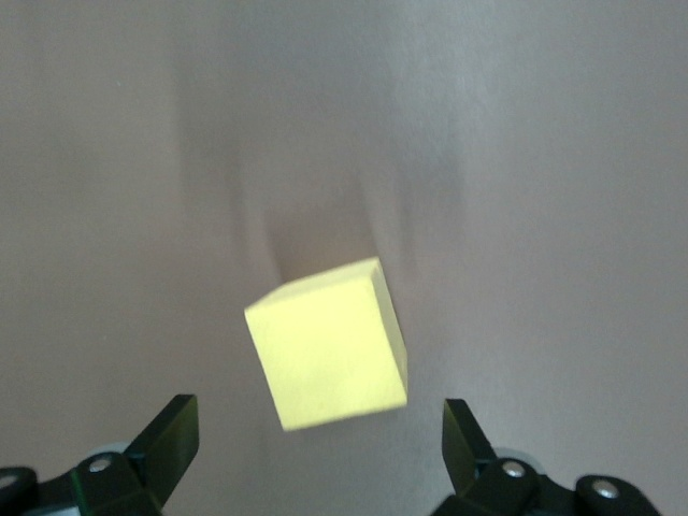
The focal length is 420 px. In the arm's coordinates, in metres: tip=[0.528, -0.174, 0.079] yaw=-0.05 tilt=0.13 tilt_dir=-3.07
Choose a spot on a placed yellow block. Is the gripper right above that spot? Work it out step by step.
Placed yellow block: pixel (326, 333)
Spot straight below the gripper: (331, 395)
Gap right in the image ≈ -0.001 m
Gap up in the image ≈ 0.028 m
Image right, in the arm's axes = (cos(yaw), sin(yaw)) = (cos(-0.05), sin(-0.05)) = (0.999, -0.050)
Image up, in the arm's axes = (-sin(yaw), cos(yaw)) = (0.050, 0.999)
Move = gap right × image right + gap up × image up = -0.001 × (0.999, -0.050) + 0.028 × (0.050, 0.999) = (0.000, 0.028) m
Target = tip + move = (0.528, -0.174) + (0.000, 0.028) = (0.528, -0.146) m
Length of the move = √(0.000² + 0.028²) = 0.028 m
Lined up (within 0.02 m)? 0.028 ≥ 0.02, so no
